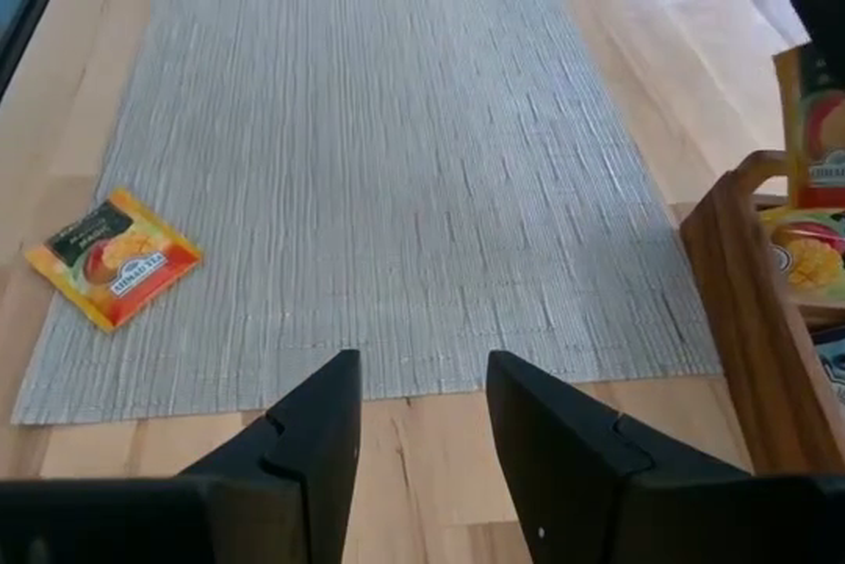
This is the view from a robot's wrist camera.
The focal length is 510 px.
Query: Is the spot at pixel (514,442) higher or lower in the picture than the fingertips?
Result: Lower.
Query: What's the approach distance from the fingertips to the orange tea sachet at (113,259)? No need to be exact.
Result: 17 centimeters.
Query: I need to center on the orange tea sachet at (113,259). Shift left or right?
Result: Left.
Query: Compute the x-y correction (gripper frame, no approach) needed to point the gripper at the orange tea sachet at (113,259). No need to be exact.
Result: Left by 16 centimeters, down by 3 centimeters.
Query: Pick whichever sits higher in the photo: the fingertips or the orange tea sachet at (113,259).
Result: The orange tea sachet at (113,259).
